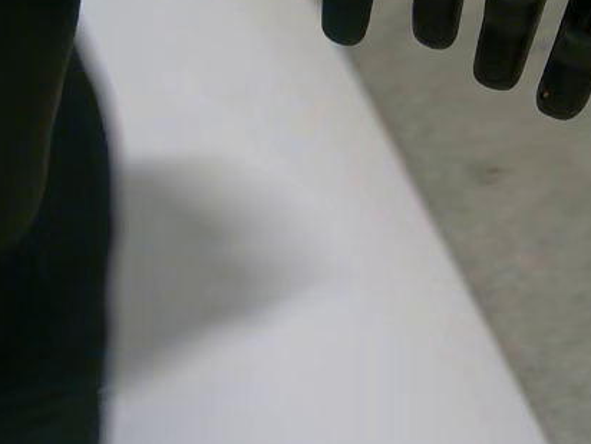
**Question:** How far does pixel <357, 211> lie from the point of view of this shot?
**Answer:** approximately 42.0 centimetres

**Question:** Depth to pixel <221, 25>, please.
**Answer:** approximately 38.7 centimetres

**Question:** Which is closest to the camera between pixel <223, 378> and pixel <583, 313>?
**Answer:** pixel <223, 378>

